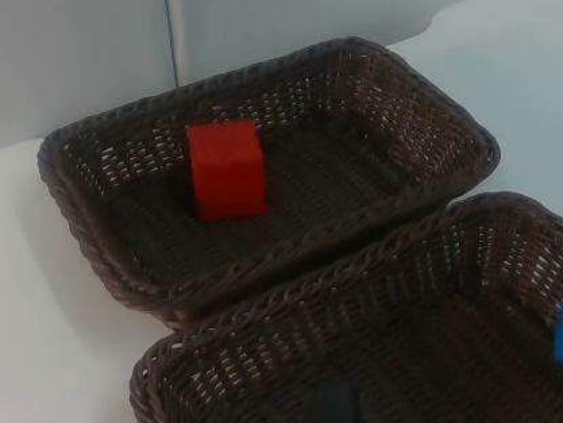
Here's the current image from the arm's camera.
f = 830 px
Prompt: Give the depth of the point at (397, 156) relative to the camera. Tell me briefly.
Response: 650 millimetres or so.

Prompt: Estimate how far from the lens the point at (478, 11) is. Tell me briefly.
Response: 841 millimetres, roughly.

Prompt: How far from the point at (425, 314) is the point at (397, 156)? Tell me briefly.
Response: 152 millimetres or so.

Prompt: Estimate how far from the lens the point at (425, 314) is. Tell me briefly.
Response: Maybe 546 millimetres.

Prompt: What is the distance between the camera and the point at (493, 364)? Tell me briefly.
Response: Roughly 518 millimetres from the viewpoint.

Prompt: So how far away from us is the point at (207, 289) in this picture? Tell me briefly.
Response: About 489 millimetres.

